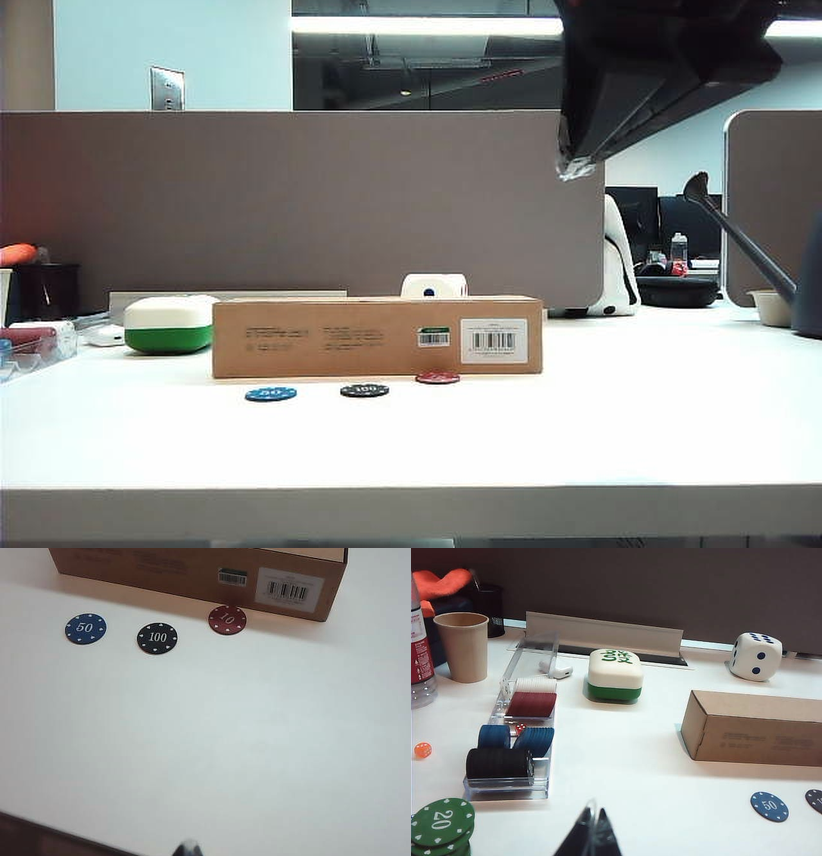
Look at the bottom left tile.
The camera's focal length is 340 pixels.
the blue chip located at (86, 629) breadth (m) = 0.039
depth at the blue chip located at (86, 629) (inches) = 13.1
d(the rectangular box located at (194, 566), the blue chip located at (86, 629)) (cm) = 12.0
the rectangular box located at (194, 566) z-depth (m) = 0.328
